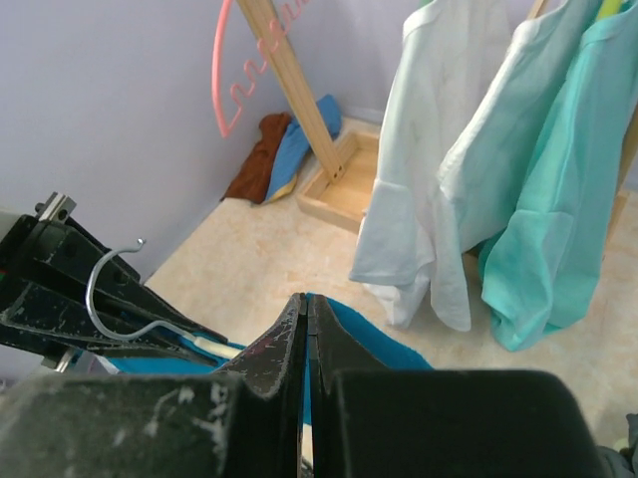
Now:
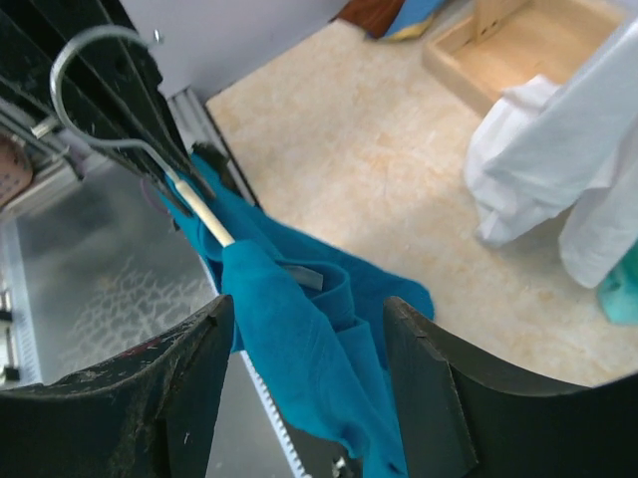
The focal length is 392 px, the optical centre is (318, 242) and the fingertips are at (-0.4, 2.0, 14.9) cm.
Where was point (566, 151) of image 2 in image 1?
[388, 251]
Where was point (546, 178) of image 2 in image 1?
[388, 270]
